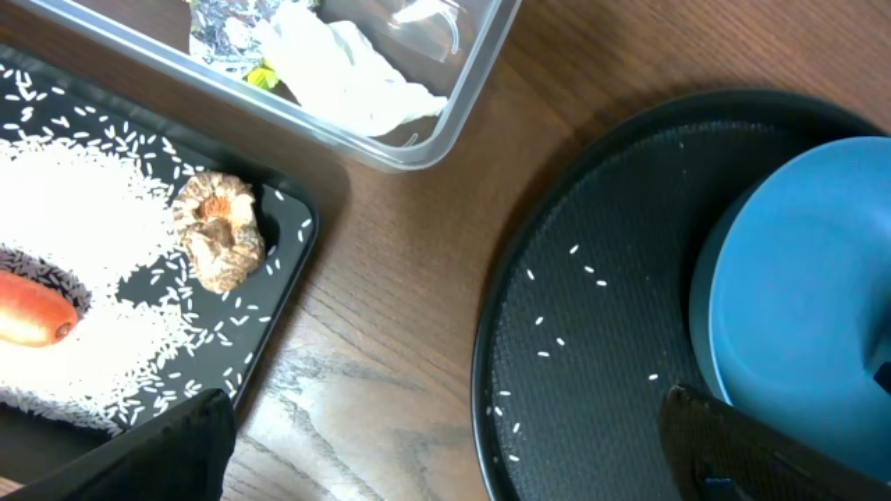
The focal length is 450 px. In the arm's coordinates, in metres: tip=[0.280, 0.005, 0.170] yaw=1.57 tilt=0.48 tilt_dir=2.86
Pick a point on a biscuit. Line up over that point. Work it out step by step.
Biscuit: pixel (217, 228)
Spot straight below the gripper: (403, 307)
Offset right in the image ≈ -0.101 m
Offset up in the image ≈ 0.045 m
Image right, in the arm's axes = (cos(yaw), sin(yaw)) = (cos(1.57), sin(1.57)) = (0.001, 1.000)
Image up, in the arm's axes = (-sin(yaw), cos(yaw)) = (-1.000, 0.001)
Move = offset right × image right + offset up × image up = -0.101 × (0.001, 1.000) + 0.045 × (-1.000, 0.001) = (-0.045, -0.101) m
New position = tip + move = (0.280, 0.005) + (-0.045, -0.101) = (0.235, -0.096) m
Distance to move = √((-0.045)² + (-0.101)²) = 0.111 m
Already lined up (within 0.02 m)? 0.111 ≥ 0.02, so no
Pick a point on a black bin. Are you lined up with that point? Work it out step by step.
Black bin: pixel (279, 291)
Spot straight below the gripper: (403, 307)
Offset right in the image ≈ -0.073 m
Offset up in the image ≈ 0.010 m
Image right, in the arm's axes = (cos(yaw), sin(yaw)) = (cos(1.57), sin(1.57)) = (0.001, 1.000)
Image up, in the arm's axes = (-sin(yaw), cos(yaw)) = (-1.000, 0.001)
Move = offset right × image right + offset up × image up = -0.073 × (0.001, 1.000) + 0.010 × (-1.000, 0.001) = (-0.010, -0.073) m
New position = tip + move = (0.280, 0.005) + (-0.010, -0.073) = (0.270, -0.068) m
Distance to move = √((-0.010)² + (-0.073)²) = 0.074 m
Lined up (within 0.02 m)? 0.074 ≥ 0.02, so no
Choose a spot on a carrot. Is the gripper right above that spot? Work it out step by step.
Carrot: pixel (28, 306)
Spot straight below the gripper: (403, 307)
Offset right in the image ≈ -0.193 m
Offset up in the image ≈ 0.003 m
Image right, in the arm's axes = (cos(yaw), sin(yaw)) = (cos(1.57), sin(1.57)) = (0.001, 1.000)
Image up, in the arm's axes = (-sin(yaw), cos(yaw)) = (-1.000, 0.001)
Move = offset right × image right + offset up × image up = -0.193 × (0.001, 1.000) + 0.003 × (-1.000, 0.001) = (-0.003, -0.193) m
New position = tip + move = (0.280, 0.005) + (-0.003, -0.193) = (0.277, -0.188) m
Distance to move = √((-0.003)² + (-0.193)²) = 0.193 m
Lined up (within 0.02 m)? 0.193 ≥ 0.02, so no
